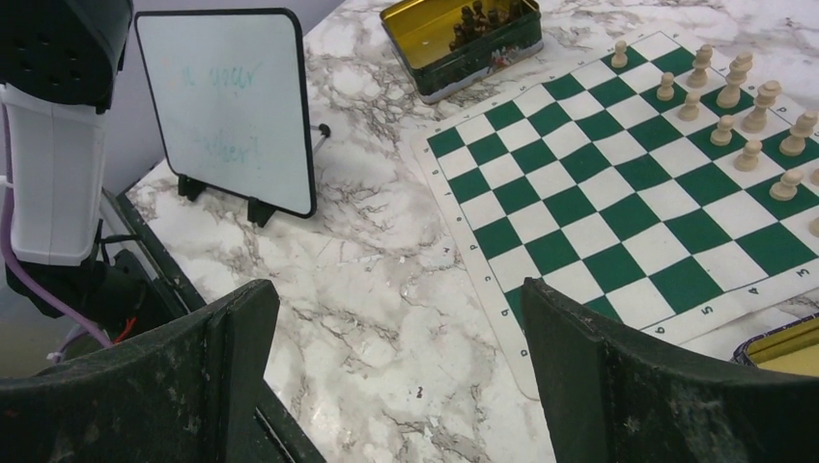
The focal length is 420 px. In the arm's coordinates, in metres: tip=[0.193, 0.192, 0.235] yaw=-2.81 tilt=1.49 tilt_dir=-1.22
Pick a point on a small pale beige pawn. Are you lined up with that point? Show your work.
Small pale beige pawn: pixel (792, 147)
Going straight down, the gripper lands at: (494, 417)
Gap right in the picture ≈ 0.278 m
Gap up in the picture ≈ 0.190 m
Picture right, in the arm's axes = (cos(yaw), sin(yaw)) = (cos(-2.81), sin(-2.81)) = (-0.946, -0.326)
Picture up, in the arm's axes = (-sin(yaw), cos(yaw)) = (0.326, -0.946)
Move = gap right × picture right + gap up × picture up = 0.278 × (-0.946, -0.326) + 0.190 × (0.326, -0.946) = (-0.201, -0.270) m
New position = tip + move = (0.193, 0.192) + (-0.201, -0.270) = (-0.008, -0.078) m
Distance to move = √((-0.201)² + (-0.270)²) = 0.337 m
Lined up (within 0.02 m)? 0.337 ≥ 0.02, so no
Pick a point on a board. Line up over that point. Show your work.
Board: pixel (595, 200)
Going straight down, the gripper lands at: (494, 417)
Gap right in the picture ≈ 0.118 m
Gap up in the picture ≈ 0.182 m
Picture right, in the arm's axes = (cos(yaw), sin(yaw)) = (cos(-2.81), sin(-2.81)) = (-0.946, -0.326)
Picture up, in the arm's axes = (-sin(yaw), cos(yaw)) = (0.326, -0.946)
Move = gap right × picture right + gap up × picture up = 0.118 × (-0.946, -0.326) + 0.182 × (0.326, -0.946) = (-0.052, -0.211) m
New position = tip + move = (0.193, 0.192) + (-0.052, -0.211) = (0.141, -0.019) m
Distance to move = √((-0.052)² + (-0.211)²) = 0.217 m
Already lined up (within 0.02 m)? 0.217 ≥ 0.02, so no
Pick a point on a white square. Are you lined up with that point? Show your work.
White square: pixel (655, 248)
Going straight down, the gripper lands at: (494, 417)
Gap right in the picture ≈ 0.151 m
Gap up in the picture ≈ 0.122 m
Picture right, in the arm's axes = (cos(yaw), sin(yaw)) = (cos(-2.81), sin(-2.81)) = (-0.946, -0.326)
Picture up, in the arm's axes = (-sin(yaw), cos(yaw)) = (0.326, -0.946)
Move = gap right × picture right + gap up × picture up = 0.151 × (-0.946, -0.326) + 0.122 × (0.326, -0.946) = (-0.103, -0.165) m
New position = tip + move = (0.193, 0.192) + (-0.103, -0.165) = (0.090, 0.027) m
Distance to move = √((-0.103)² + (-0.165)²) = 0.195 m
Lined up (within 0.02 m)? 0.195 ≥ 0.02, so no
